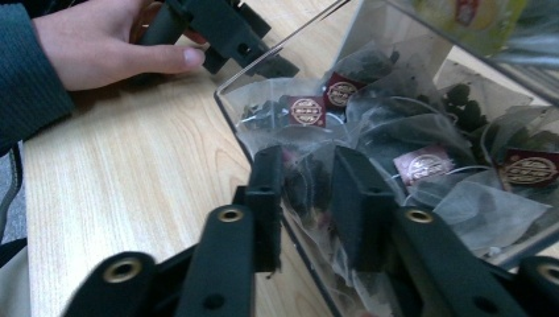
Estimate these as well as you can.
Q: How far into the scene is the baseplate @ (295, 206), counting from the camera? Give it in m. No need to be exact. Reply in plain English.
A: I can't find the baseplate in this picture.
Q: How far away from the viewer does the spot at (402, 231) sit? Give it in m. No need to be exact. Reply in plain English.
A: The photo places the spot at (402, 231) at a depth of 0.07 metres.
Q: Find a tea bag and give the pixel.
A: (303, 189)
